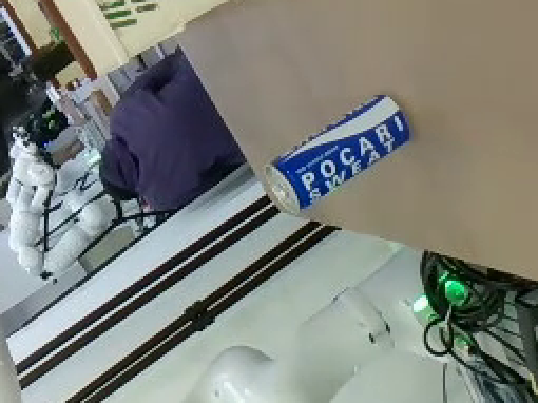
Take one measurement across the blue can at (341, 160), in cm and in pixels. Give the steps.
True size ≈ 5.1 cm
Opposite edges: (322, 131), (353, 178)
Size in the image = √((353 - 322)² + (178 - 131)²) = 56 px
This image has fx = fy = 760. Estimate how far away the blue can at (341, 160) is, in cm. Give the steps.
Depth = focal length · true size / size in the image = 760 · 5.1 / 56 = 69.2 cm
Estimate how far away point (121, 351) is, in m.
1.788
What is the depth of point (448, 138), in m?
0.628
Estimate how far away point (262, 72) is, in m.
0.918
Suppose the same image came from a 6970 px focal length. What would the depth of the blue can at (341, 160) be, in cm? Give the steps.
Depth = focal length · true size / size in the image = 6970 · 5.1 / 56 = 634.8 cm
